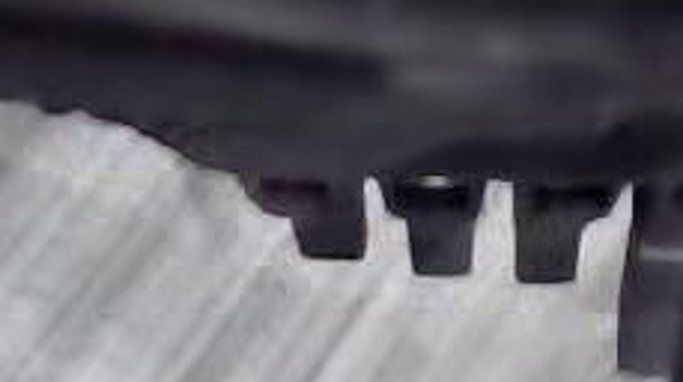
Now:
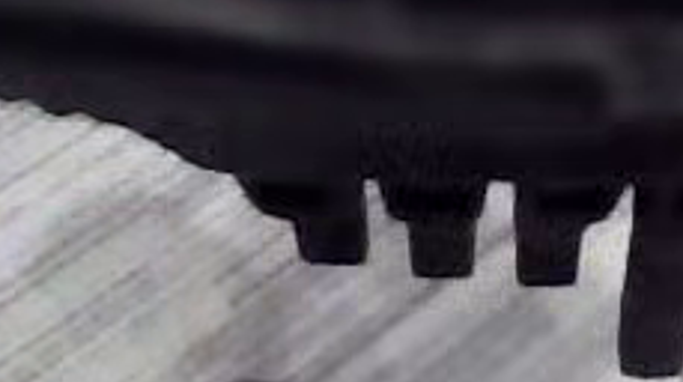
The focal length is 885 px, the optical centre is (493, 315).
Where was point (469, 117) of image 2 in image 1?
on the gripper
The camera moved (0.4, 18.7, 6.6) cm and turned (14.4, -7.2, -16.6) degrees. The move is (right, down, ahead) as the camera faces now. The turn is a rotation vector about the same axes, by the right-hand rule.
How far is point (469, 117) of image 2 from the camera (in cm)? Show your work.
Match in image 1: it moves with the camera, so can't triangulate
Depth ≈ 5.5 cm
